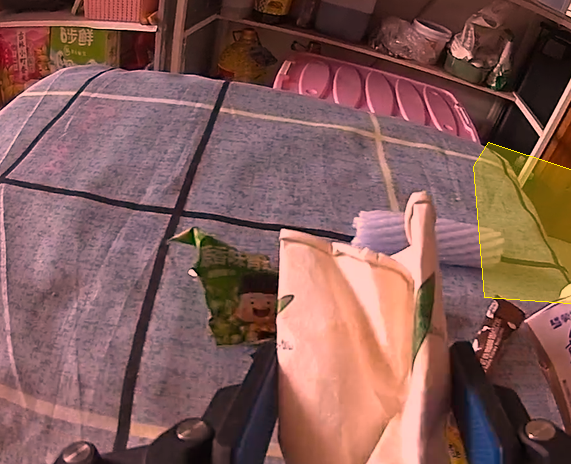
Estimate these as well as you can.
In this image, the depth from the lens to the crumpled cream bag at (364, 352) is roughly 9.6 centimeters.
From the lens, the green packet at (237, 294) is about 21.7 centimeters away.
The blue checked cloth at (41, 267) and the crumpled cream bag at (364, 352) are 21.7 centimeters apart.
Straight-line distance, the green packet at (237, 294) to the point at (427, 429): 15.0 centimeters.
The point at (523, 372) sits 21.7 centimeters from the camera.
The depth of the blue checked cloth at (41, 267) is 22.2 centimeters.
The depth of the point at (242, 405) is 8.6 centimeters.
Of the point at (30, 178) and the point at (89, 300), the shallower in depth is the point at (89, 300).
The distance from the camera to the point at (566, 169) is 105.3 centimeters.
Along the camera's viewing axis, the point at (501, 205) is 36.0 centimeters out.
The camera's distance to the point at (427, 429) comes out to 7.9 centimeters.
